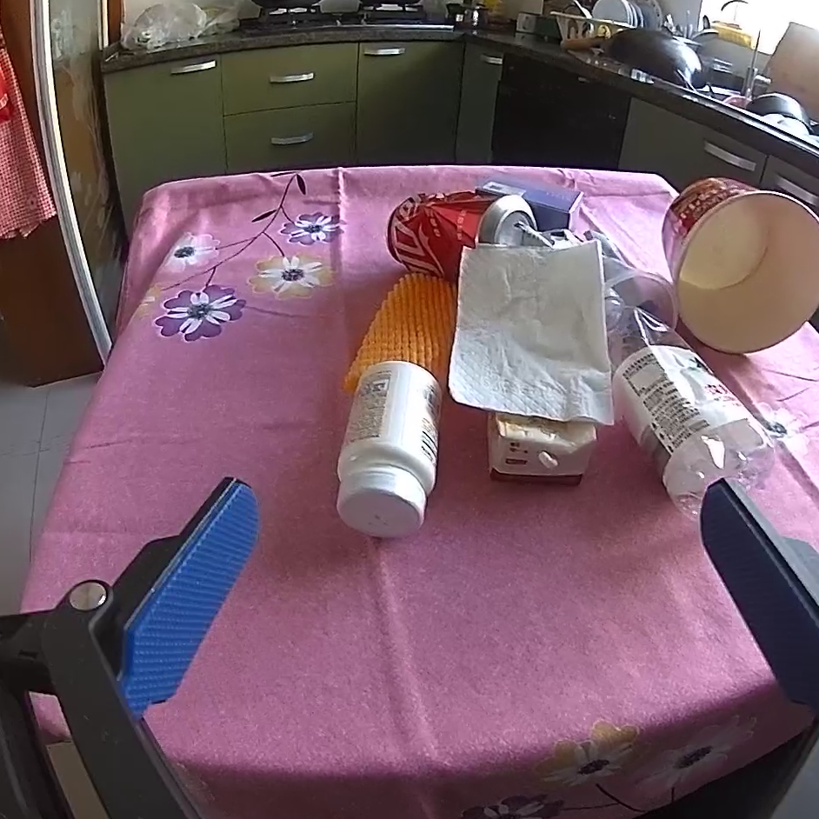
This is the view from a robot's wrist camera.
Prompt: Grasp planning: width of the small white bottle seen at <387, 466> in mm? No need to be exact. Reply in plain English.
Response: Looks like 44 millimeters.

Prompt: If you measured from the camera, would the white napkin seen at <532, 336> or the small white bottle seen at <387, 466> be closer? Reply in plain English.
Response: The closer one is the small white bottle.

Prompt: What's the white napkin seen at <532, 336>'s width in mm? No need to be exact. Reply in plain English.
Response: About 88 millimeters.

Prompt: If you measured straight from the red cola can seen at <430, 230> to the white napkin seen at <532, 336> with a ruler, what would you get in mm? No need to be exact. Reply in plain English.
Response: I get 129 millimeters.

